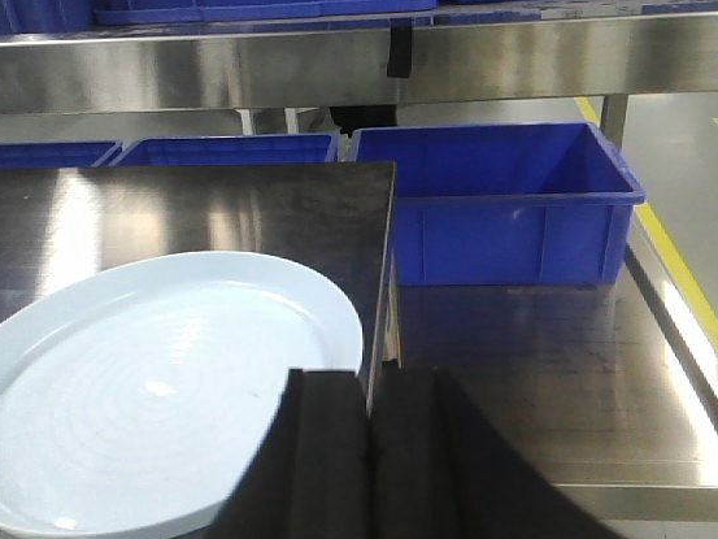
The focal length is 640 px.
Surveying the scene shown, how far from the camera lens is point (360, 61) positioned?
49.8 centimetres

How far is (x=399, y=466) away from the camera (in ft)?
0.295

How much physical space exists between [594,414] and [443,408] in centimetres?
81.5

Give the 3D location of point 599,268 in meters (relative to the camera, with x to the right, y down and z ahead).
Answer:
(0.405, -0.003, 1.090)

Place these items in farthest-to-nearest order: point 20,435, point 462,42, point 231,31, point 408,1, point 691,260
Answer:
point 691,260 > point 408,1 > point 231,31 > point 462,42 > point 20,435

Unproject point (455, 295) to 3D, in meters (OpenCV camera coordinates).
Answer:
(0.165, 0.044, 1.109)

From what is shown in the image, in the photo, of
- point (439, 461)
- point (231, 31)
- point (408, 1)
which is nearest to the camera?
point (439, 461)

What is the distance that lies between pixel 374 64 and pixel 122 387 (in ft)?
1.020

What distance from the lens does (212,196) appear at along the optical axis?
0.493 metres

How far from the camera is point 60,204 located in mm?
497

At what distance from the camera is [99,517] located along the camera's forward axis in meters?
0.255

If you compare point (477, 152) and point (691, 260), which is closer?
point (477, 152)

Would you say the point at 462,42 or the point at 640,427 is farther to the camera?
the point at 640,427

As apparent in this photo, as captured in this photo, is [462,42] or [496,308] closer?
[462,42]

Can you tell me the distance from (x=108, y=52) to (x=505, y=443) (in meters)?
0.505

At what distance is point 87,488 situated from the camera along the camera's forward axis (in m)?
0.266

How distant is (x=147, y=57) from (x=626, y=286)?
2.863ft

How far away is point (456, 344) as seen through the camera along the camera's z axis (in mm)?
993

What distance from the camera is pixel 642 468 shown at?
0.754m

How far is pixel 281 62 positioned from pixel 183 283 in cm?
21.9

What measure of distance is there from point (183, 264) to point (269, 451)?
292 mm

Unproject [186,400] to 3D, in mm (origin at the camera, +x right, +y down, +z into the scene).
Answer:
(-79, 60, 303)

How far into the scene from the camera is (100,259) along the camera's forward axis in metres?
0.420
